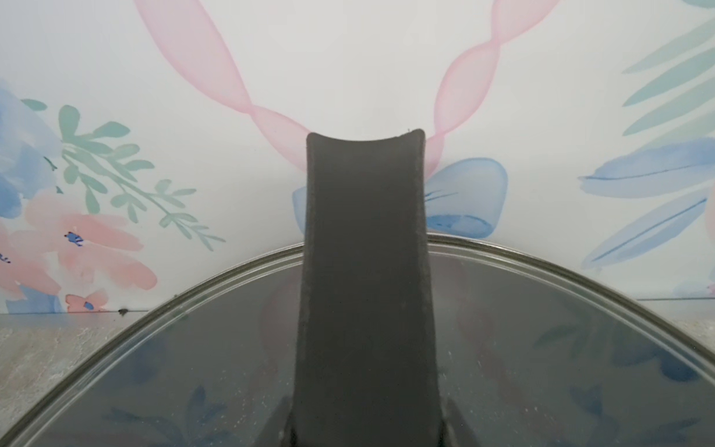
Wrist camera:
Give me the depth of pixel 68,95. Maybe 9.4 inches.
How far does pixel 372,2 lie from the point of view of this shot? Around 7.8 inches.
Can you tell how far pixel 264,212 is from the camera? The camera is 11.1 inches from pixel 264,212.
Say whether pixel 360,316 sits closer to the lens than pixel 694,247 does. Yes
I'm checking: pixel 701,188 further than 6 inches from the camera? Yes
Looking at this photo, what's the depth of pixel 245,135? Looks like 9.8 inches.
